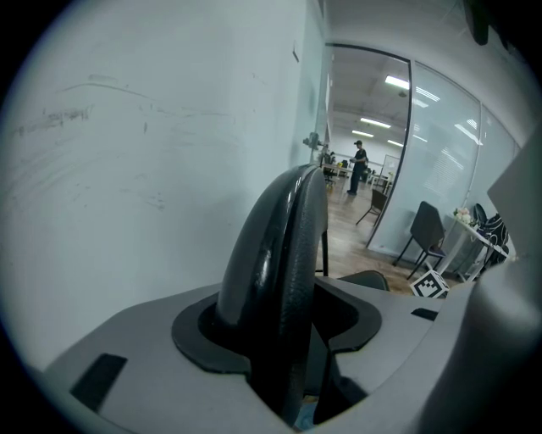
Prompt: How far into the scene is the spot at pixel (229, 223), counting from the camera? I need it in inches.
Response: 13.7 in

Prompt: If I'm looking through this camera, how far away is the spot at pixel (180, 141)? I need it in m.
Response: 0.163 m

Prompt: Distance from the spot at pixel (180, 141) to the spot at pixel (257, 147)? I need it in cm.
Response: 24.3 cm

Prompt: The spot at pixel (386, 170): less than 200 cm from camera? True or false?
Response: false

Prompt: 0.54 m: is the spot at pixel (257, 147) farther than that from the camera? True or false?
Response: false

